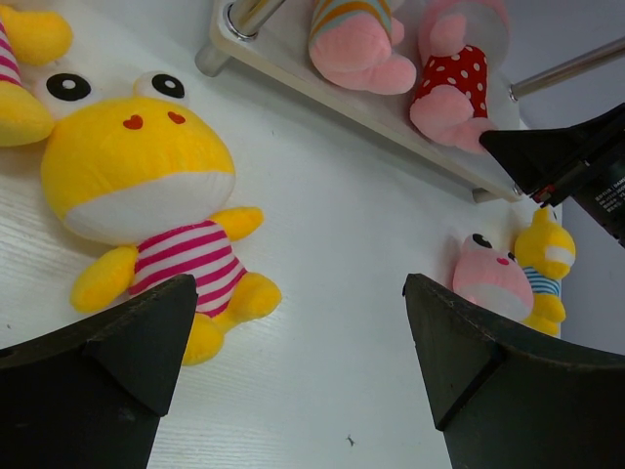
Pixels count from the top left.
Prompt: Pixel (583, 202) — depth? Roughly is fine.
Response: Around 34 centimetres

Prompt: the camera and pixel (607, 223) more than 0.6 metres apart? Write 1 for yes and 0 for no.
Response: 0

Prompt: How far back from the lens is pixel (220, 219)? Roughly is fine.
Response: Around 27 centimetres

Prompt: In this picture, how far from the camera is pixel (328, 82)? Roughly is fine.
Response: Around 34 centimetres

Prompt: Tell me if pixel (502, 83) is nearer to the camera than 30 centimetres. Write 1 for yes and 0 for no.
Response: 0

